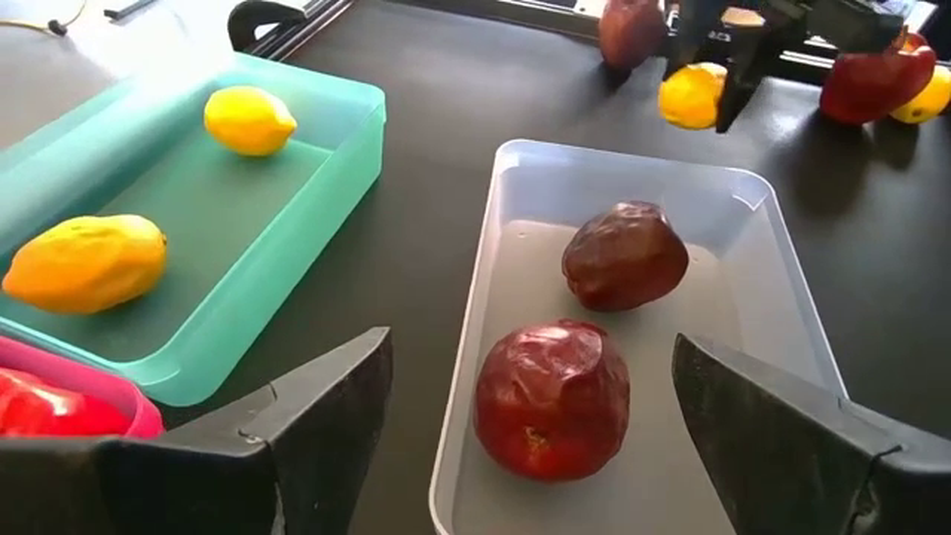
Which sits closer to the camera, the dark red apple at (553,387) or the teal basket at (248,214), in this frame?
=> The dark red apple.
Along the viewing direction, how far away is the yellow lemon at (91,265)? A rough figure will do.
=> Roughly 26 centimeters.
From this photo, how wide is the dark red apple at (553,387)? A rough figure will do.
=> Roughly 7 centimeters.
Estimate the true distance between the dark red apple at (553,387) and the yellow lemon at (91,265). A rough figure will do.
=> Roughly 26 centimeters.
